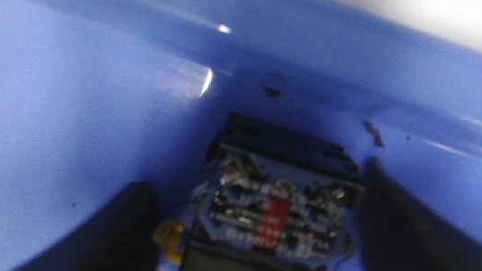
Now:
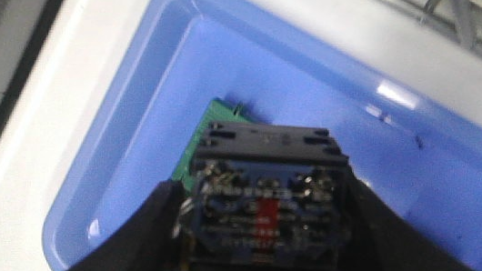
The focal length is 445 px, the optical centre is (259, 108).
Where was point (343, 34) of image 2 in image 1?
out of view
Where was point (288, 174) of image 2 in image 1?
moved
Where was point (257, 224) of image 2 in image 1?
moved
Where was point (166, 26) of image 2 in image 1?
out of view
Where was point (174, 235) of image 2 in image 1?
on the gripper
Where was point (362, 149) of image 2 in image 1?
hidden
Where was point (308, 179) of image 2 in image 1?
moved
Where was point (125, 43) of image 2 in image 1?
out of view
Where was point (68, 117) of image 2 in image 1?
out of view
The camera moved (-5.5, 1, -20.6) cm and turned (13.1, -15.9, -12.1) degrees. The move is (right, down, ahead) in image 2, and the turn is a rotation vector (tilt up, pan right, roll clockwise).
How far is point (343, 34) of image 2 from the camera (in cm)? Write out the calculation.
Same point in image 1: out of view, so can't triangulate
Depth ≈ 33.4 cm
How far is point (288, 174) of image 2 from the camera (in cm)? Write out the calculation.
Same point in image 1: it moved, so can't triangulate
Depth ≈ 10.3 cm
